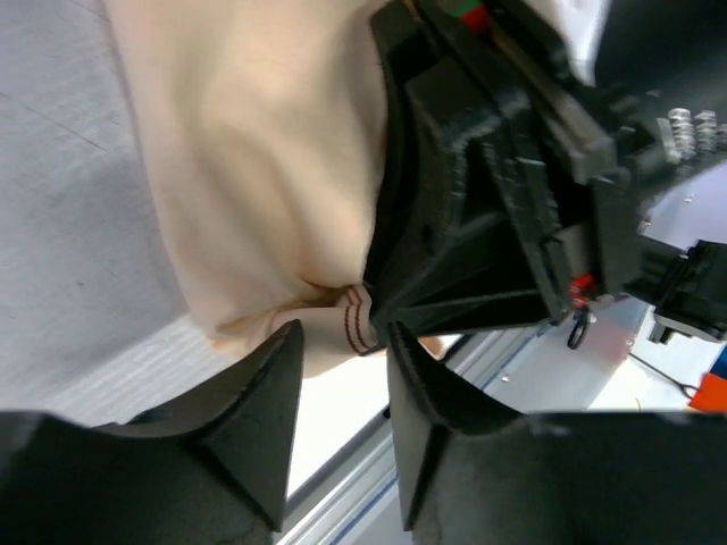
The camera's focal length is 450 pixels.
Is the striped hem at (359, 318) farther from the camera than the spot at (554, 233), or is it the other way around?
the striped hem at (359, 318)
